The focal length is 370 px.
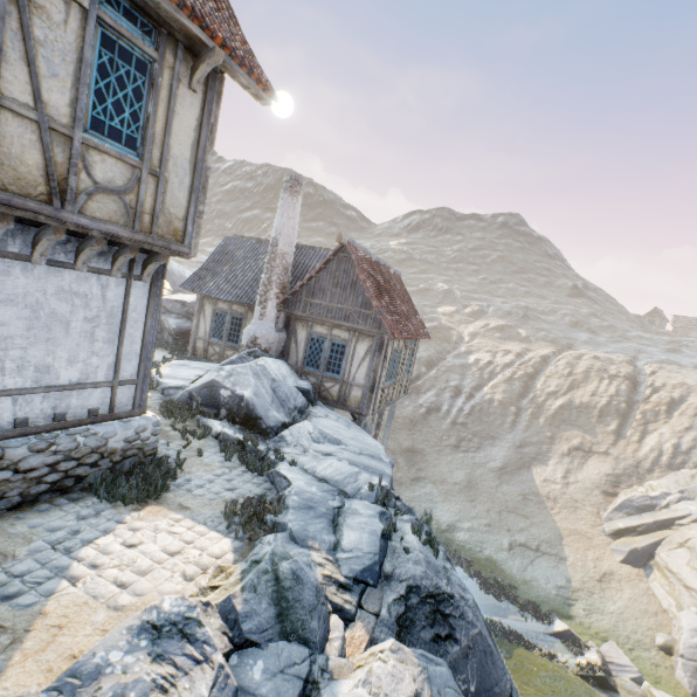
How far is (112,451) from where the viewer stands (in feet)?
20.8

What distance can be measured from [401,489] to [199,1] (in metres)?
28.1

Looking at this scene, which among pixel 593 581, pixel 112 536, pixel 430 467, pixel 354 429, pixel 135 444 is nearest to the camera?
pixel 112 536

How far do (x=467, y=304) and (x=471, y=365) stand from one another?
25330mm

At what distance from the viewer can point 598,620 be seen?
1870 cm

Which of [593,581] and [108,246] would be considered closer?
[108,246]

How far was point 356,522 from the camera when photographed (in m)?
6.15

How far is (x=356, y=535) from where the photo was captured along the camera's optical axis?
5.82 m

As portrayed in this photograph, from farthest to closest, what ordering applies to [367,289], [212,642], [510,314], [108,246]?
[510,314] → [367,289] → [108,246] → [212,642]

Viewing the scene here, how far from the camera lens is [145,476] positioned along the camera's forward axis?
655 centimetres

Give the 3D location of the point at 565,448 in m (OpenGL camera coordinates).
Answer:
(19.49, -8.99, -33.29)

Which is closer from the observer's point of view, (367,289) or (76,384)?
(76,384)

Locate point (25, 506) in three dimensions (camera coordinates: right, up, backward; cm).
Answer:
(-458, -225, -533)

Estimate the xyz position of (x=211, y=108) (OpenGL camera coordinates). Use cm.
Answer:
(-219, 385, -606)

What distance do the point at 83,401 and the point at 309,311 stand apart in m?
8.79

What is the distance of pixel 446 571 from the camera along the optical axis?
18.6 ft

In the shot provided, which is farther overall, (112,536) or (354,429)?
(354,429)

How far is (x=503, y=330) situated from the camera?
56911 millimetres

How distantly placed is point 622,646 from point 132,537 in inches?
906

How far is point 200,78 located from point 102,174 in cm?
219

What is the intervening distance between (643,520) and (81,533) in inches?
1250

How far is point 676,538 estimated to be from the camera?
2242cm

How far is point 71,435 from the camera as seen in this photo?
5.72m
